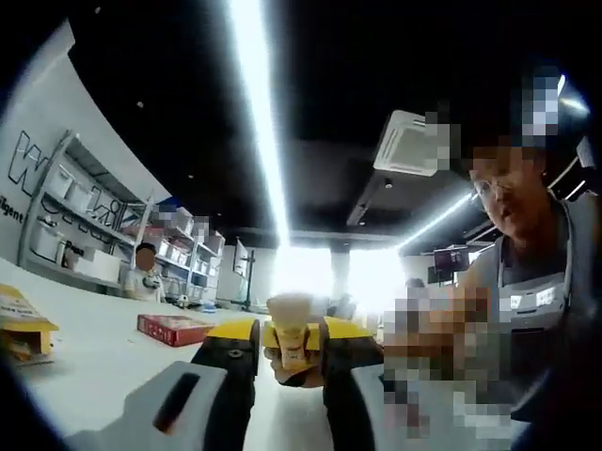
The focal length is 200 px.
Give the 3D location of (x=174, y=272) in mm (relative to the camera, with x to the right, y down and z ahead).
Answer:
(-2559, 958, 3506)

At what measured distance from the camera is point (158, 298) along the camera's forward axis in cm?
146.6

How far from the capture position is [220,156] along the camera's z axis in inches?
107.34

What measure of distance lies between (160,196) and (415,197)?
5.098m

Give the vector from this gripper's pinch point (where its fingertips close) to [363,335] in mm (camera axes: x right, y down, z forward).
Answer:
(36, 3, -41)

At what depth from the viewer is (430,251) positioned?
17.384ft

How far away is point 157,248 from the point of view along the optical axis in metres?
2.473

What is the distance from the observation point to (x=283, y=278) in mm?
5217

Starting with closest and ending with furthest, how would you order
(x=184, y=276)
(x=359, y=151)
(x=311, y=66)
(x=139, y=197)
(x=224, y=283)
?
(x=311, y=66), (x=139, y=197), (x=359, y=151), (x=184, y=276), (x=224, y=283)

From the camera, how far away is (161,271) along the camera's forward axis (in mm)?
3263

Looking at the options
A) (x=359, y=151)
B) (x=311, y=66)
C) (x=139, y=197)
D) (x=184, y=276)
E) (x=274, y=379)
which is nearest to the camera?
(x=274, y=379)

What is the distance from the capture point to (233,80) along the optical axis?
1611 mm

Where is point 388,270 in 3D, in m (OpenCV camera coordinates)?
(2.674, 1.255, 5.267)

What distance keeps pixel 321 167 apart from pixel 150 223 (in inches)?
122.19

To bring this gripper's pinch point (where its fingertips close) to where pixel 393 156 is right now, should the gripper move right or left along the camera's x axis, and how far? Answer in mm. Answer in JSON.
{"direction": "right", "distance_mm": 1213}

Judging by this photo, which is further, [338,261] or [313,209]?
[338,261]

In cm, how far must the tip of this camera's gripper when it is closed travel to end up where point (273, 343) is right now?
6.3

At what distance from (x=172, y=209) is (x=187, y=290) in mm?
1771

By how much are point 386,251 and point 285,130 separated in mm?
4792

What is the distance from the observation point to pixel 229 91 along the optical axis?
5.696 ft

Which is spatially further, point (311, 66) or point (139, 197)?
point (139, 197)

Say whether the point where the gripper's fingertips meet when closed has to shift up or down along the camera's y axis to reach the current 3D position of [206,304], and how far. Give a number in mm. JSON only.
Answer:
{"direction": "down", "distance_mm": 530}

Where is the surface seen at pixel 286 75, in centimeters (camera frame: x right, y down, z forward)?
(-10.4, -155.2, 158.8)

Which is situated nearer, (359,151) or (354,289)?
(359,151)

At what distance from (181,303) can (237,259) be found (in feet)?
3.654

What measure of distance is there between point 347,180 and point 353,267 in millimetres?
2995

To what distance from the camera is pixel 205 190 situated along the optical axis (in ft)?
11.723
